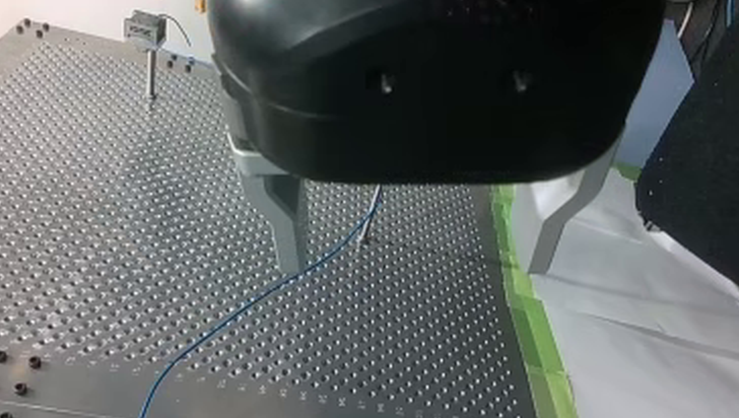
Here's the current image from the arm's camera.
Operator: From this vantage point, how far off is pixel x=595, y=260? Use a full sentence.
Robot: Pixel x=595, y=260 sits 93.9cm from the camera.
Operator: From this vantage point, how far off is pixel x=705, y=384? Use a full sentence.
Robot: Pixel x=705, y=384 sits 77.4cm from the camera.
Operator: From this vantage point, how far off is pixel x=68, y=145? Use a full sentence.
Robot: Pixel x=68, y=145 sits 81.6cm from the camera.
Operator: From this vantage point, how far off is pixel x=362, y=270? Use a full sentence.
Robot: Pixel x=362, y=270 sits 77.1cm from the camera.
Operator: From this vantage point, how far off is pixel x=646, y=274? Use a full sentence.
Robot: Pixel x=646, y=274 sits 94.9cm from the camera.
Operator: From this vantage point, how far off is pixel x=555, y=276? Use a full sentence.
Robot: Pixel x=555, y=276 sits 87.2cm from the camera.
